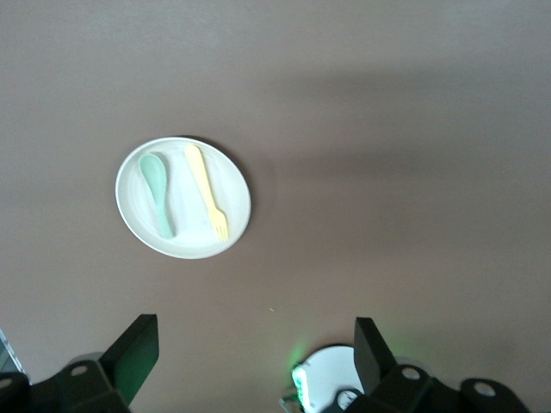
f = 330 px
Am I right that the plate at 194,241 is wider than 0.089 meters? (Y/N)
Y

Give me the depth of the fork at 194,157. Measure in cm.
48.5 centimeters

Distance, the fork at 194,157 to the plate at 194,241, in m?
0.146 meters

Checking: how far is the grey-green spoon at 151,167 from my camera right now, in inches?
19.3 inches

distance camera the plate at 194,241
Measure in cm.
55.2 centimeters

